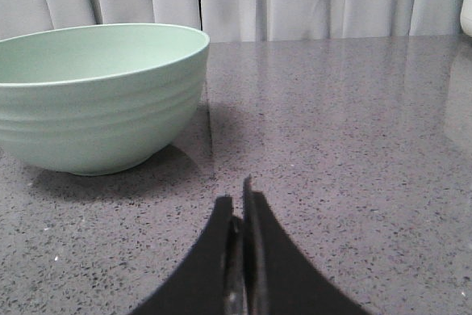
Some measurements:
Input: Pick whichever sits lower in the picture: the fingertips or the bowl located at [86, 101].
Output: The fingertips.
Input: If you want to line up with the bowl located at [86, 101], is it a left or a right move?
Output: Left.
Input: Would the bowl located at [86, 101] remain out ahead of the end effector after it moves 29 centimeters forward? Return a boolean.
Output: False
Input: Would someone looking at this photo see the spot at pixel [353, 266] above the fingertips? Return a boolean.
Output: False.
